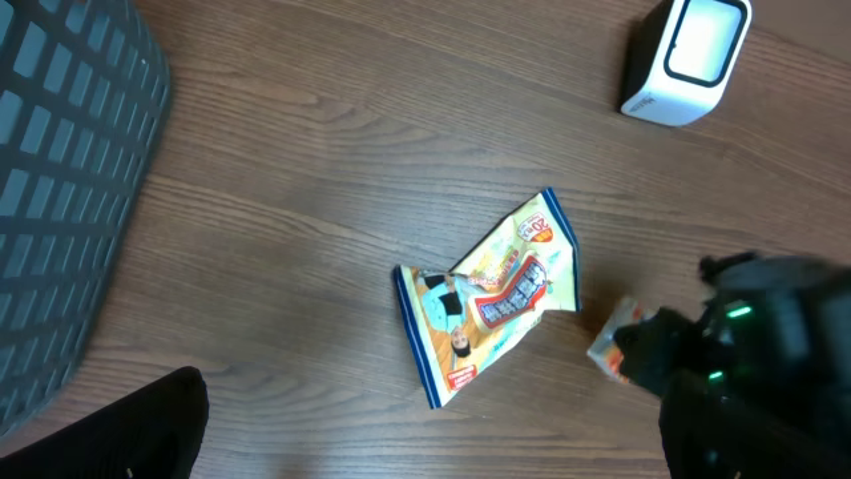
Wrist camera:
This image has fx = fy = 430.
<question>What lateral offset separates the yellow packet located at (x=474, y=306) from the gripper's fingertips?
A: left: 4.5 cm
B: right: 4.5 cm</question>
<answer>B: right: 4.5 cm</answer>
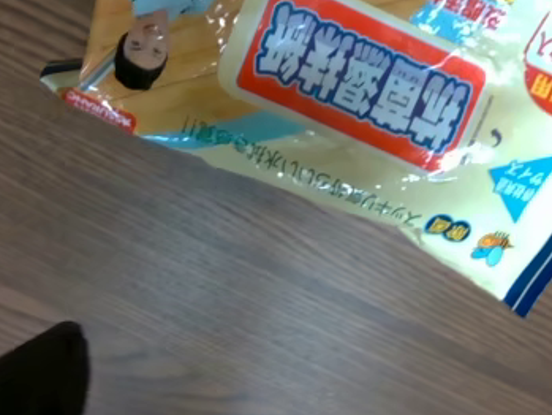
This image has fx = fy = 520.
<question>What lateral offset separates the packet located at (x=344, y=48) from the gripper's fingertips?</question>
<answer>Right: 0.9 cm.</answer>
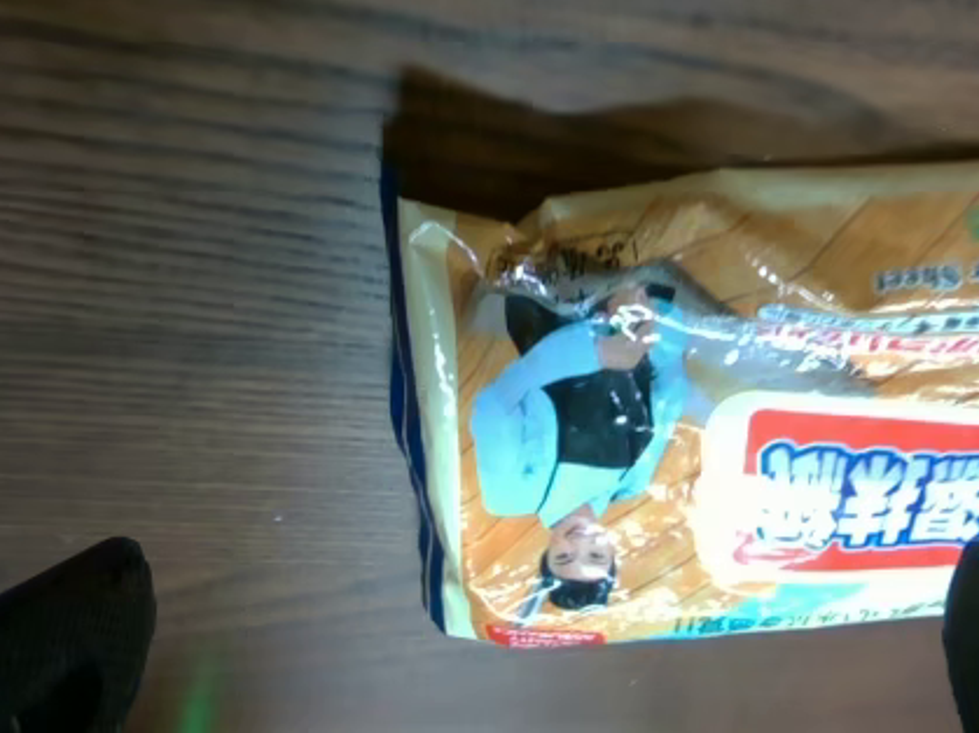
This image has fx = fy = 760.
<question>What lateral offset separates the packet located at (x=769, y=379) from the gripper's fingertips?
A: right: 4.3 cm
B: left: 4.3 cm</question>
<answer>A: right: 4.3 cm</answer>
